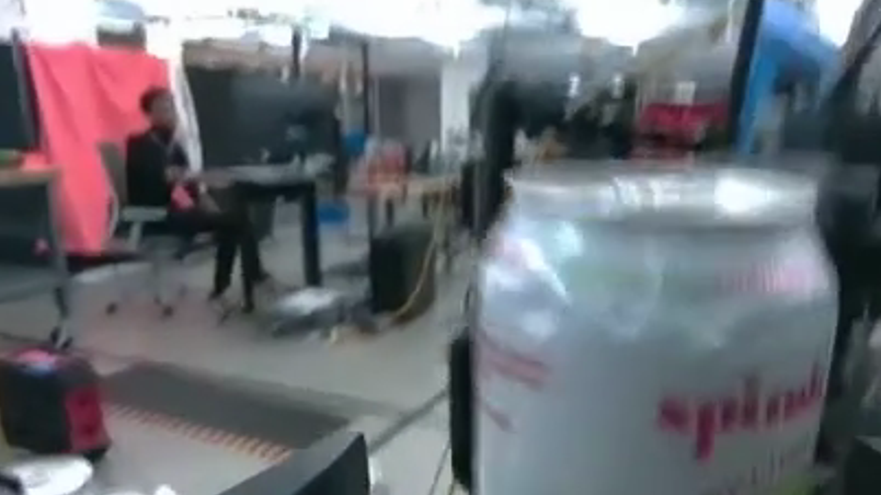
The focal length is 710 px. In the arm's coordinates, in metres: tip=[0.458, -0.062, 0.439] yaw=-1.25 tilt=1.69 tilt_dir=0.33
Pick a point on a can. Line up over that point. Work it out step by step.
Can: at (649, 404)
Spot straight below the gripper: (610, 465)
Offset right in the picture: about 0.004 m
Offset up in the picture: about -0.004 m
Picture right, in the arm's axes = (cos(yaw), sin(yaw)) = (cos(-1.25), sin(-1.25)) = (0.315, -0.949)
Picture up, in the arm's axes = (-sin(yaw), cos(yaw)) = (0.949, 0.315)
Move = offset right * picture right + offset up * picture up = 0.004 * (0.315, -0.949) + (-0.004) * (0.949, 0.315) = (-0.003, -0.005) m
New position = tip + move = (0.458, -0.062) + (-0.003, -0.005) = (0.455, -0.067) m
Length of the move = sqrt((-0.003)^2 + (-0.005)^2) = 0.006 m
Already lined up (within 0.02 m)? 0.006 < 0.02, so yes
